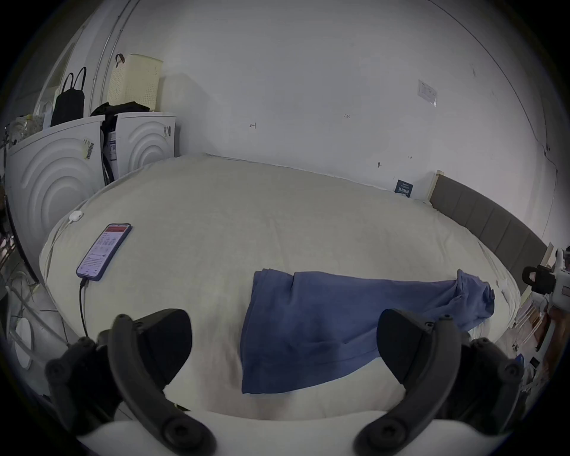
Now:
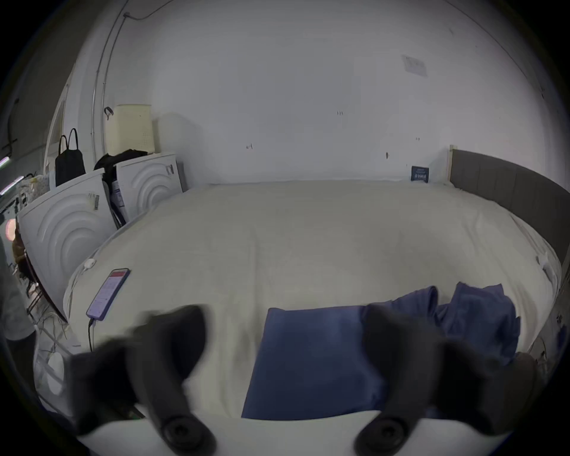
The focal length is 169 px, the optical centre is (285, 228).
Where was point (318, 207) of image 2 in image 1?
[318, 198]
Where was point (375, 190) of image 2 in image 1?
[364, 193]
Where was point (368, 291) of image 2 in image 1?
[367, 269]
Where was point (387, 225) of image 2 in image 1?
[376, 224]
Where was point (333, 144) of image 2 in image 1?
[333, 143]
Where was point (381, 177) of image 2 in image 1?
[368, 183]
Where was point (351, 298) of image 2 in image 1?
[356, 272]
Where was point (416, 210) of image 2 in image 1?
[399, 218]
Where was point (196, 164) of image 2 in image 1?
[195, 132]
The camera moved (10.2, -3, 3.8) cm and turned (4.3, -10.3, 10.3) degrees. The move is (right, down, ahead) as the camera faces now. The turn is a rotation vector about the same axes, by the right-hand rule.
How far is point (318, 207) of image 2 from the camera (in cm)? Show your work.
In image 1: (318, 198)
Lens distortion: small
Corrected for the turn = (318, 198) rotated by (-4.3, 10.3, -10.3) degrees = (345, 201)
Parallax in x = 345 - 318 = 27 px
Pixels from centre = 345 - 285 = 60 px
Depth = (focal length × move right - pixels from centre × move ahead) / parallax = (169 × 10.2 - 60 × 3.8) / 27 = (1723.8 - 228) / 27 = 1495.8 / 27 = 55.4 cm
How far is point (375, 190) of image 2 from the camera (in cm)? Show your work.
In image 1: (364, 193)
Lens distortion: too large to triangulate
Depth by eye ≈ 73.2 cm
